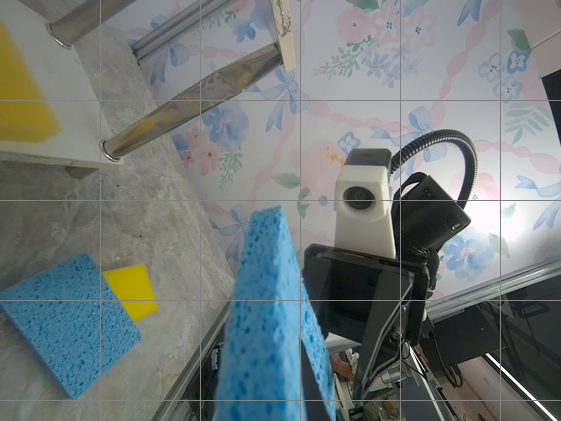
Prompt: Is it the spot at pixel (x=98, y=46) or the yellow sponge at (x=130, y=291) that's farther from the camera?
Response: the spot at pixel (x=98, y=46)

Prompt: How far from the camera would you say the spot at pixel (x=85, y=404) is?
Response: 252 mm

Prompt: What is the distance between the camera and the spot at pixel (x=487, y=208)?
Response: 655 mm

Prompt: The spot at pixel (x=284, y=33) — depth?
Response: 238 mm

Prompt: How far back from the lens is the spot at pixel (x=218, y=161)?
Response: 748 mm

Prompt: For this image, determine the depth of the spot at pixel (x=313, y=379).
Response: 71 mm

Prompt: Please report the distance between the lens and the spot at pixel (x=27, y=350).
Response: 228 mm

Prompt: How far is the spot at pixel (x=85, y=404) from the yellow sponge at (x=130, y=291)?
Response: 118 mm

